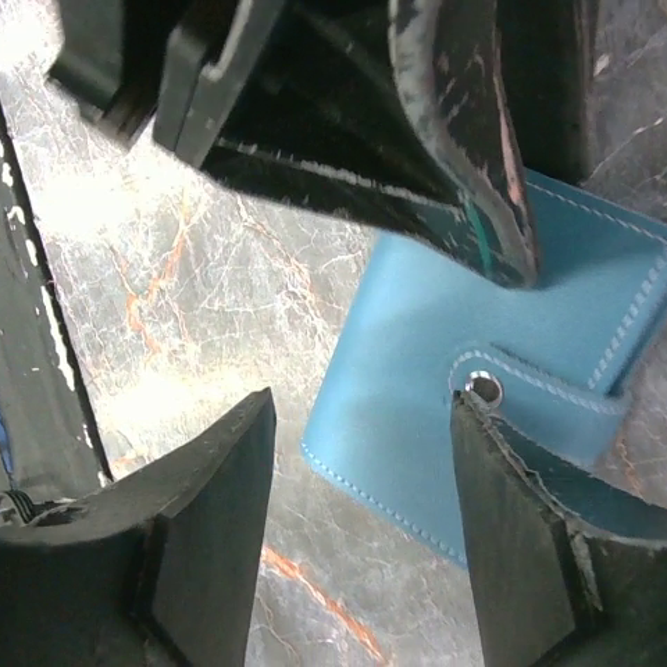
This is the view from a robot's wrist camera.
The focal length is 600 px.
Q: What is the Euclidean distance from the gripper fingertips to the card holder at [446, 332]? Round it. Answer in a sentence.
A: The card holder at [446, 332] is 3 cm away.
